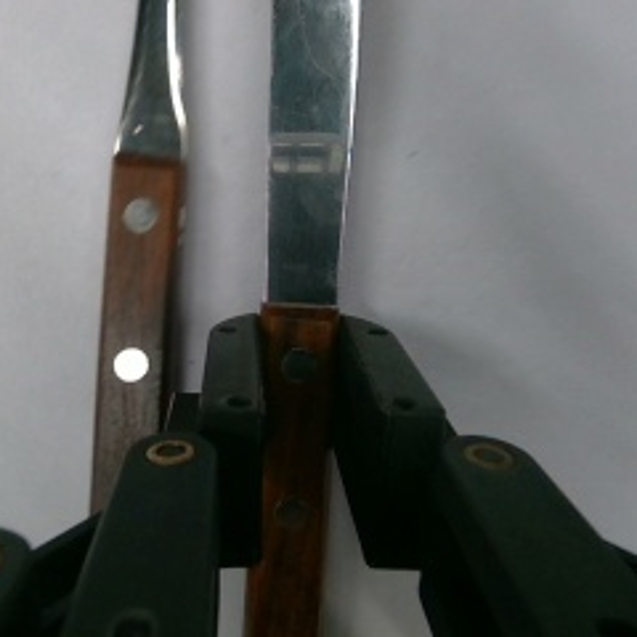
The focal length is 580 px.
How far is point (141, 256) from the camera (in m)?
0.102
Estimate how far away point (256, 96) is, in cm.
10.6
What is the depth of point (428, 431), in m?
0.068
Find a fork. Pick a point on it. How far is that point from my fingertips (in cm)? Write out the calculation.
Where the fingertips would meet: at (284, 352), depth ≈ 11.2 cm
Fork: at (134, 306), depth ≈ 10.4 cm
Forward = object depth − fingertip depth = 10.4 − 11.2 = -0.8 cm
Right of the fingertips ≈ -2.8 cm
Down from the fingertips ≈ -0.9 cm
Distance = √(forward² + right² + down²) = √((-0.8)² + (-2.8)² + (-0.9)²) = 3.0 cm
